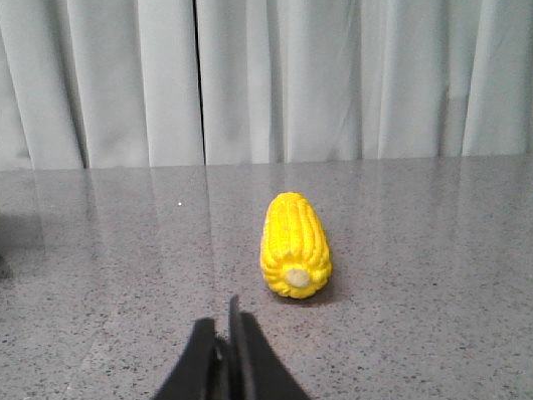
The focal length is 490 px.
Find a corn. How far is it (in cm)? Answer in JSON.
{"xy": [295, 247], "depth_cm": 34.6}
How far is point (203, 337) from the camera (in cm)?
10.1
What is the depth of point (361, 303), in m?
0.354
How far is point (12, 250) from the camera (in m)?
0.488
